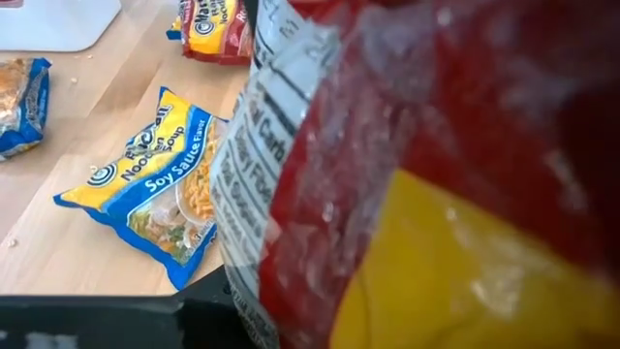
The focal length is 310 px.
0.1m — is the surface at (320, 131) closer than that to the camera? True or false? true
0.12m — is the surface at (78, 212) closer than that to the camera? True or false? false
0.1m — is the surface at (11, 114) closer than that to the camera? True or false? false
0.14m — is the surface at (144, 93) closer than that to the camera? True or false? false
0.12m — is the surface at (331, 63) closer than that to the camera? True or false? true
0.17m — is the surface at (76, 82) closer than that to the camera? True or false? false
